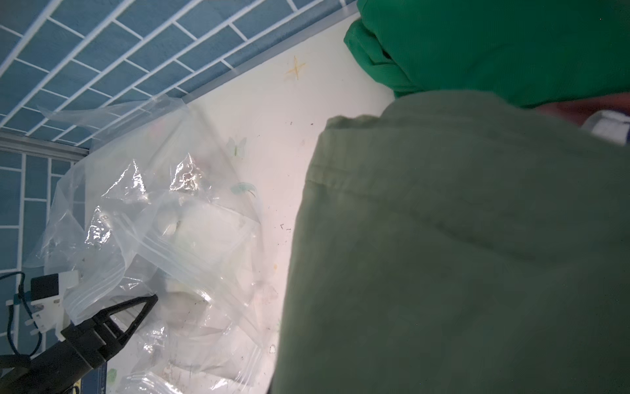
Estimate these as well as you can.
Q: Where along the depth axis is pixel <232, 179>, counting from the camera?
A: approximately 36 cm
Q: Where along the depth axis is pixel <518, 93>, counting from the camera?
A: approximately 20 cm
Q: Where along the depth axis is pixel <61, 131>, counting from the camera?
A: approximately 51 cm
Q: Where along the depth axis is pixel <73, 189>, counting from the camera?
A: approximately 57 cm
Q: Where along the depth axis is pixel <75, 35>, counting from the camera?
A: approximately 31 cm
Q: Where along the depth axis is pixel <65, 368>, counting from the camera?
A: approximately 28 cm
